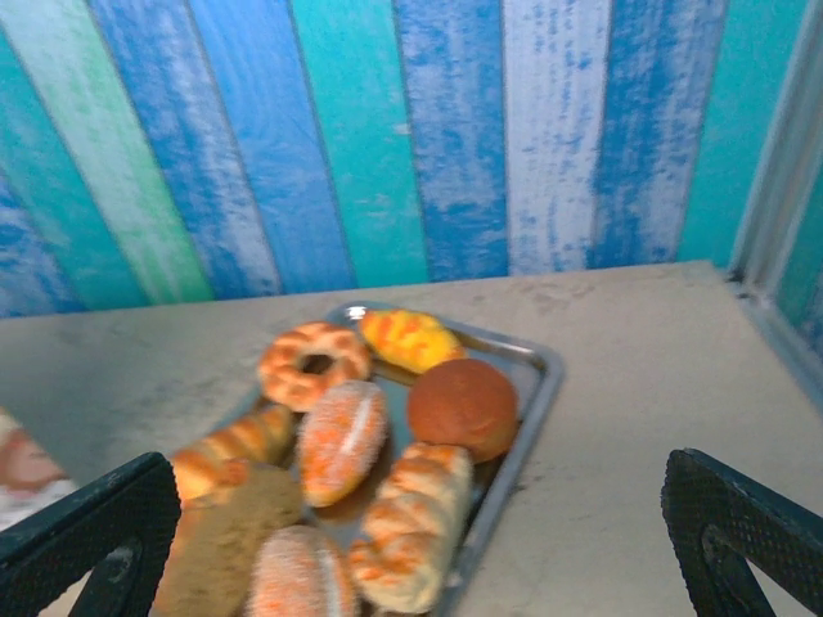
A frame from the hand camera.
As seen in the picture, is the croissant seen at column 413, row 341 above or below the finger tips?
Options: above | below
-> above
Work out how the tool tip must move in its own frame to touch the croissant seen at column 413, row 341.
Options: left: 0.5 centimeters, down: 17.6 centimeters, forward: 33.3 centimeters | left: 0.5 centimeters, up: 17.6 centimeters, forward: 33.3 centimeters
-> left: 0.5 centimeters, down: 17.6 centimeters, forward: 33.3 centimeters
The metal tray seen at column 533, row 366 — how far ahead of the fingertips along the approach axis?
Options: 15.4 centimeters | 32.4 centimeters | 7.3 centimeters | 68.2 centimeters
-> 32.4 centimeters
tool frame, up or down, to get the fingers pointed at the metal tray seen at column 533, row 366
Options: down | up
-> down
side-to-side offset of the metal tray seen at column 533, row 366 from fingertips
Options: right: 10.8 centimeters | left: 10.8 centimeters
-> right: 10.8 centimeters
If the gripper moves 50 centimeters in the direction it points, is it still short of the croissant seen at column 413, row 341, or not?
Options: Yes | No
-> No
